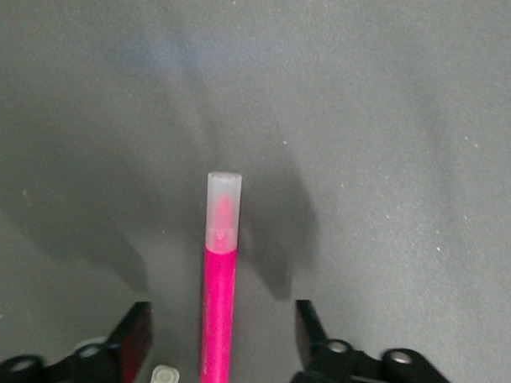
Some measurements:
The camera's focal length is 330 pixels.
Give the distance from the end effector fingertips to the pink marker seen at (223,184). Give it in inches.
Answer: 2.9in
